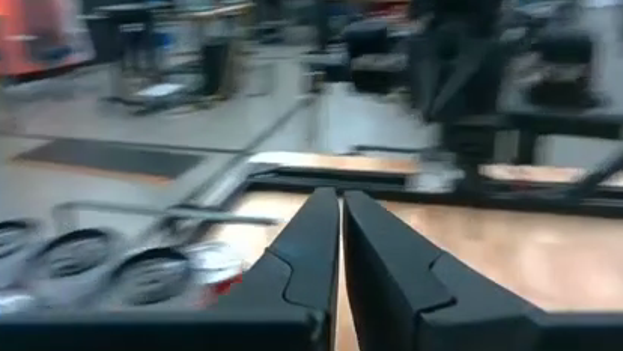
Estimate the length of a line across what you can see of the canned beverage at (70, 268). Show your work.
Physical size ≈ 6.1 cm
Edges: (39, 300), (107, 232)
Size in pixels = sqrt((107 - 39)^2 + (300 - 232)^2) = 96 px
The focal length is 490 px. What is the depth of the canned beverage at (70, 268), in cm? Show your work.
Distance = focal length * physical size / size in pixels = 490 * 6.1 / 96 = 31.1 cm
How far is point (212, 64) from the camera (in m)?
4.842
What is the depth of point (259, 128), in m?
4.027
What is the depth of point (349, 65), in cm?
42.1
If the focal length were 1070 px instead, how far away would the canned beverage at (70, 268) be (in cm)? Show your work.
Distance = focal length * physical size / size in pixels = 1070 * 6.1 / 96 = 68.0 cm
